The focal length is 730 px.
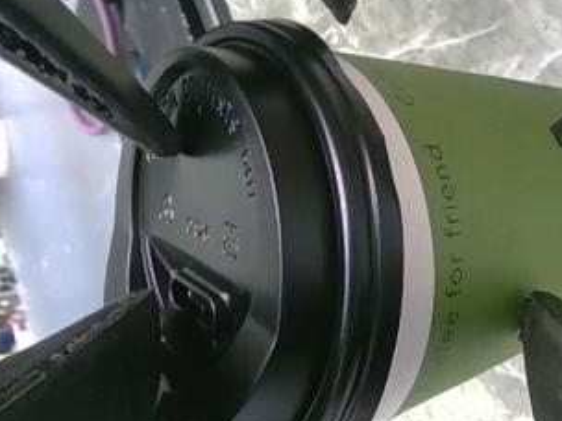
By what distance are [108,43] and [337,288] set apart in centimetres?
39.8

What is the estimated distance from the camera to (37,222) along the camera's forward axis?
704 millimetres

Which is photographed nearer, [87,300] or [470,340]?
[470,340]

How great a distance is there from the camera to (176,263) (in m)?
0.14

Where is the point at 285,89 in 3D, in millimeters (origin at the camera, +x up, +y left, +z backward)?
(20, -1, -124)

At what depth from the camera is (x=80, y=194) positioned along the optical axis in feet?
1.93

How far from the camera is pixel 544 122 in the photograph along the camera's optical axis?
0.501 feet

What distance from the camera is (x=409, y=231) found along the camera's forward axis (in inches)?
4.63

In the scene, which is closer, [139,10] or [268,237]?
[268,237]

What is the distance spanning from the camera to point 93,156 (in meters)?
0.55

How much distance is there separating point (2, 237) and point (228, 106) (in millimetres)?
776

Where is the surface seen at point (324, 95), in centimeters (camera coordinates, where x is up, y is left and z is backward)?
(1.9, -0.7, -12.0)

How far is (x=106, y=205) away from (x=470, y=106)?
430 mm

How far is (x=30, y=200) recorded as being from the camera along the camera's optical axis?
720mm

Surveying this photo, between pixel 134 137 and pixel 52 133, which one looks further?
pixel 52 133

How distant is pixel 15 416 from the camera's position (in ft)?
0.30

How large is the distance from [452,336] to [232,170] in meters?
0.05

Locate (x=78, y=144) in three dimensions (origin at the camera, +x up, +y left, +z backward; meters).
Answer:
(0.050, 0.151, -0.572)

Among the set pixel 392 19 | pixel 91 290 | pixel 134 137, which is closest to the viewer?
pixel 134 137

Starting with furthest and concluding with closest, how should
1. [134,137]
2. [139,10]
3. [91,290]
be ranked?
[91,290] → [139,10] → [134,137]

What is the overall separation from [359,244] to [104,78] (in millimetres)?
52

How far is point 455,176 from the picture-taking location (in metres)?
0.13
